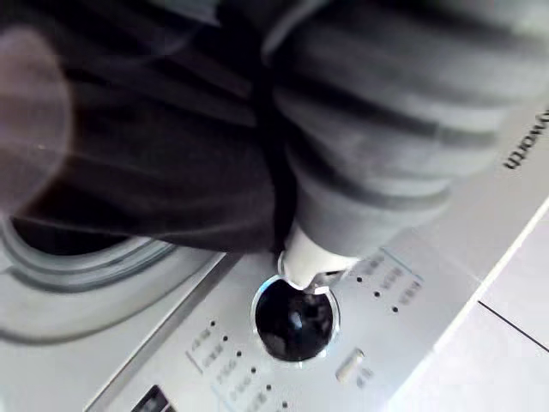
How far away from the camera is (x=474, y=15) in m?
0.091

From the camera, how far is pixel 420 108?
0.361ft
